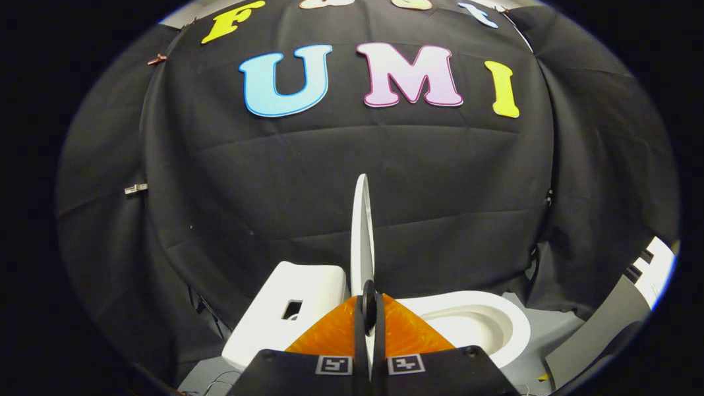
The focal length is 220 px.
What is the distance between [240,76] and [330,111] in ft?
1.250

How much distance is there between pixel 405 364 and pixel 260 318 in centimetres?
37.2

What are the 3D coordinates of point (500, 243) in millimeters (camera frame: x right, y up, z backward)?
(691, -234, -816)

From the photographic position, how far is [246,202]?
69.6 cm

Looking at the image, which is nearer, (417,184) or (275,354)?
(275,354)

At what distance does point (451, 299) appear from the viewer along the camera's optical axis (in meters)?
0.504

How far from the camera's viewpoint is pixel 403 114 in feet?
2.193

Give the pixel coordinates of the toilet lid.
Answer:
[361, 230]

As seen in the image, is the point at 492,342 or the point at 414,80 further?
the point at 414,80

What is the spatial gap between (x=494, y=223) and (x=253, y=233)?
0.981m

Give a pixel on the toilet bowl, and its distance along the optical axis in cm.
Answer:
[470, 325], 47.7 cm

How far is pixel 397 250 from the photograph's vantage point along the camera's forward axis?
2.581 ft

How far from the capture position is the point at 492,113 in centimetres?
66.5

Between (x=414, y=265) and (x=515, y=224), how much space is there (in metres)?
0.541

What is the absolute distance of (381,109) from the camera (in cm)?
66.0

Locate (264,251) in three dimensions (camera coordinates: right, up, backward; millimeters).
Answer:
(-337, -226, -754)

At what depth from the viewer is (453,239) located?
0.792 meters

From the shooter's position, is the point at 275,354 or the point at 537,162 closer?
the point at 275,354

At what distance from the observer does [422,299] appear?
0.520m

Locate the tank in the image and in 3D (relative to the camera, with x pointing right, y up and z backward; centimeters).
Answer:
(286, 315), at (-13.6, -26.1, -35.2)
